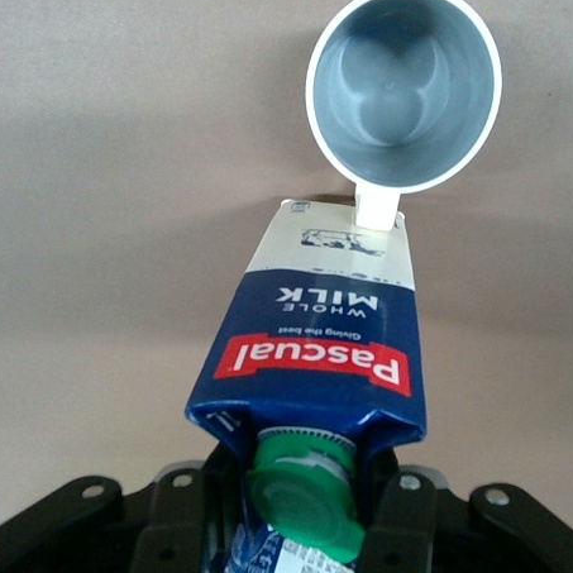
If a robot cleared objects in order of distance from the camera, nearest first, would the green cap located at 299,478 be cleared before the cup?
Yes
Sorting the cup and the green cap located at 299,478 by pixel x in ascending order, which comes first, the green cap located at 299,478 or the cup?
The green cap
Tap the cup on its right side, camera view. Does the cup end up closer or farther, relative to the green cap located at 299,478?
Closer
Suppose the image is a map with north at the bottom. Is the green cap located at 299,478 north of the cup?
Yes
